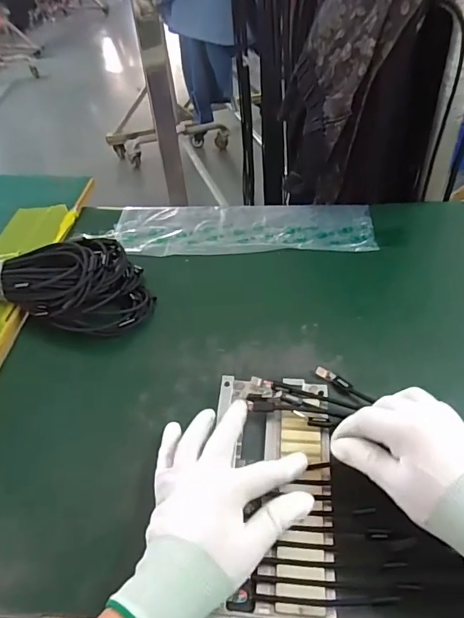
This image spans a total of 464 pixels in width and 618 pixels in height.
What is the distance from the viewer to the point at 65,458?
437mm

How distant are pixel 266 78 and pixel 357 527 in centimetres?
85.8

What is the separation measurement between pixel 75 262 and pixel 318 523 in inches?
14.20

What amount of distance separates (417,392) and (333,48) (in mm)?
416

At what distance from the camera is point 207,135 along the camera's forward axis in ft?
7.282

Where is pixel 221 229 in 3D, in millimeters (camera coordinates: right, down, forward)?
(-14, -105, 614)

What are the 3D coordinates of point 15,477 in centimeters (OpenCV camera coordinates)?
(-19.5, 15.2, 41.6)

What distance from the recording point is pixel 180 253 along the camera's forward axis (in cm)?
59.2

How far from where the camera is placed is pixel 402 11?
1.567 feet

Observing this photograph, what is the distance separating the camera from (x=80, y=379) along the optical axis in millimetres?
488

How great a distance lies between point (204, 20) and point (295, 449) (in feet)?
3.876

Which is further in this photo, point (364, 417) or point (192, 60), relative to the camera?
point (192, 60)

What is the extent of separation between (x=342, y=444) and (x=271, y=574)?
0.106 meters

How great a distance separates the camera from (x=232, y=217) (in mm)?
629

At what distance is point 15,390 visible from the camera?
474 mm

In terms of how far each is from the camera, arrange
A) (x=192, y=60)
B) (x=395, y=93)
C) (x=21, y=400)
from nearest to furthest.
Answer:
(x=21, y=400) → (x=395, y=93) → (x=192, y=60)

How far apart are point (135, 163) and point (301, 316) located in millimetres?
1620

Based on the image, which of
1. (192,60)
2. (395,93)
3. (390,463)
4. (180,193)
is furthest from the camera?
(192,60)

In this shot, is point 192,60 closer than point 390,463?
No

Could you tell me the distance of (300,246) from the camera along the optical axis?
578 millimetres

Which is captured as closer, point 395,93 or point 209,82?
point 395,93

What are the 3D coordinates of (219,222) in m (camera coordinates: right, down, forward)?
(-0.017, -0.116, 0.624)

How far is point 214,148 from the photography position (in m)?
2.240
